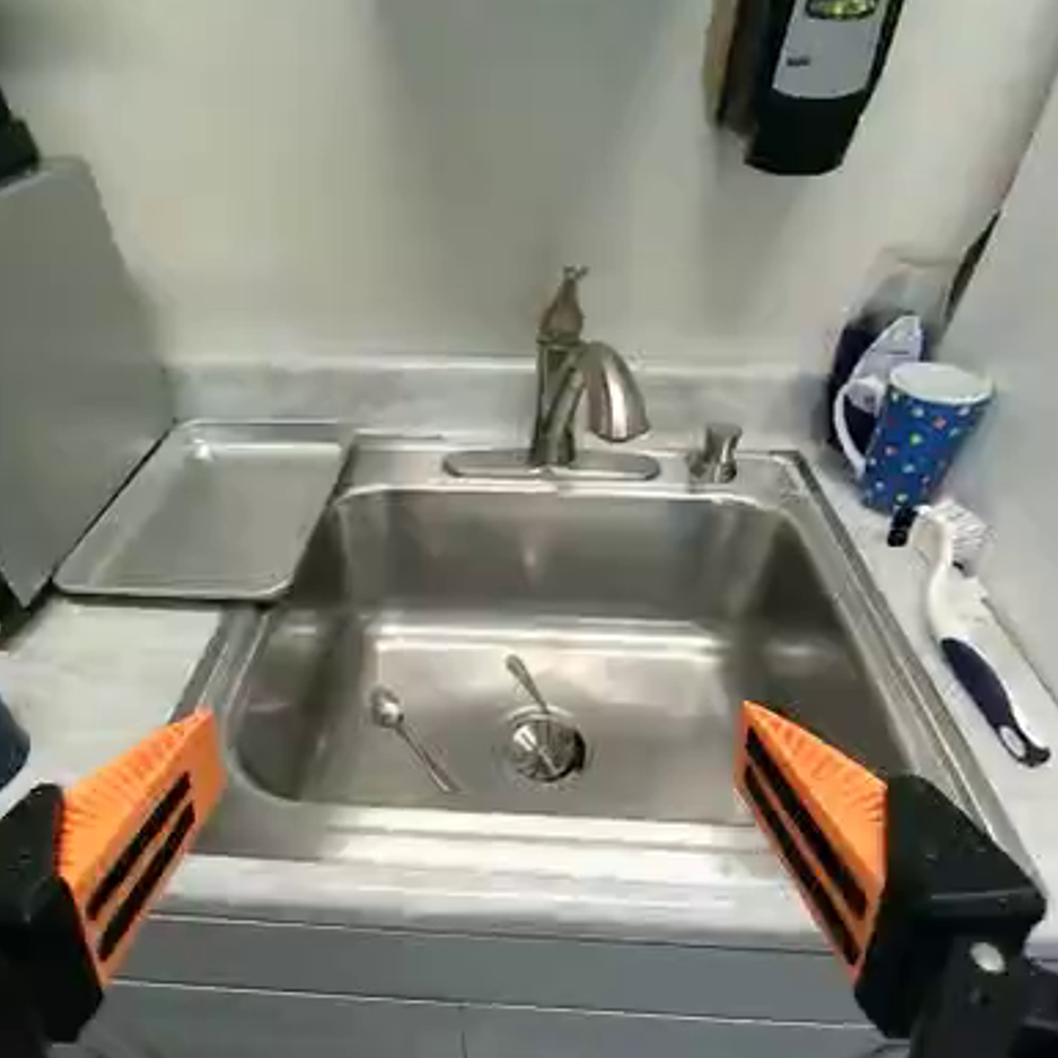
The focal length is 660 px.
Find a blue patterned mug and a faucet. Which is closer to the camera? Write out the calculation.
Blue patterned mug: pixel (932, 402), depth: about 62.8 cm
Faucet: pixel (597, 380), depth: about 54.5 cm
Depths: 54.5 < 62.8
Closer: faucet
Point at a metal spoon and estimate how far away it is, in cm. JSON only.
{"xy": [383, 704], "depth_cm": 79.1}
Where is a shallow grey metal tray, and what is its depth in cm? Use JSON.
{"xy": [212, 520], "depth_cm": 72.8}
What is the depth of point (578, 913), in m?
0.434
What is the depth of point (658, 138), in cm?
66.1
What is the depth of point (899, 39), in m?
0.588
